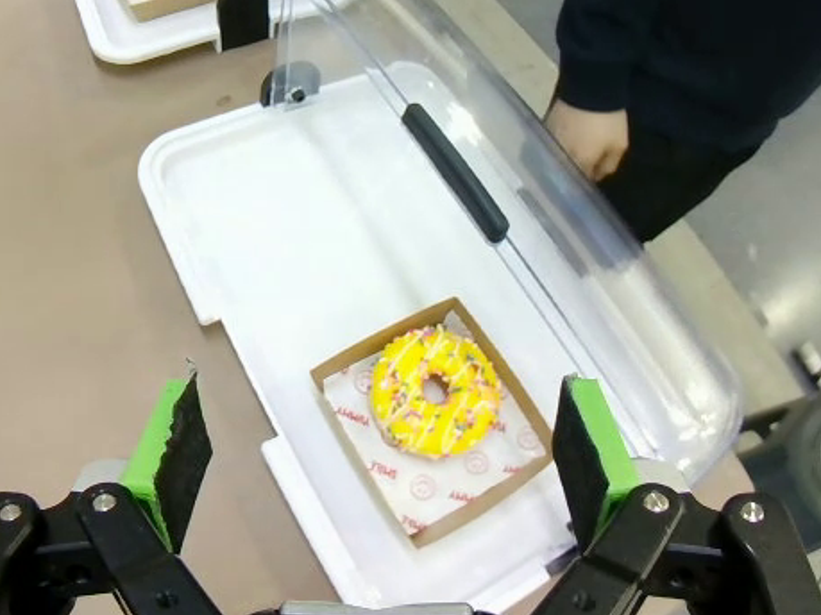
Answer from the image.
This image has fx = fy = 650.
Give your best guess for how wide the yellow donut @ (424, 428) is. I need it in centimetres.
9

